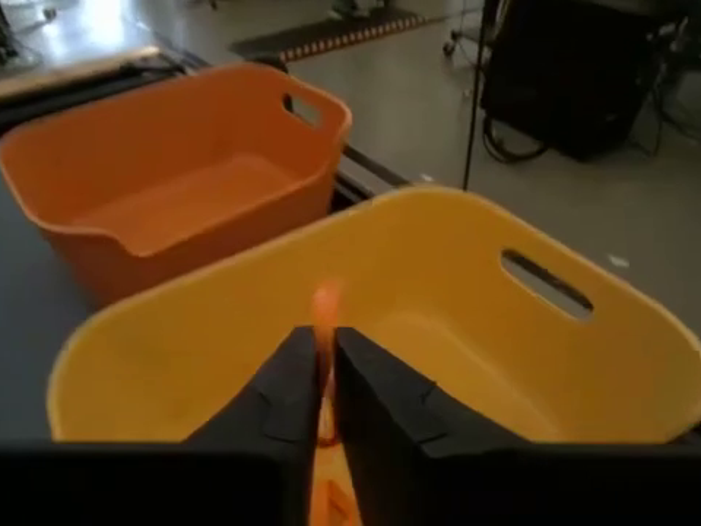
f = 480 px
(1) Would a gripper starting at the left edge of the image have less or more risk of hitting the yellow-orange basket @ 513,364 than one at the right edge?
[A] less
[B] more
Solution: A
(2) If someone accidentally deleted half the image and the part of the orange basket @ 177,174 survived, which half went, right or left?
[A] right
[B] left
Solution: A
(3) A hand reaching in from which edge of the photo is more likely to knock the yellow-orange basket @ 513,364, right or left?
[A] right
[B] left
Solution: A
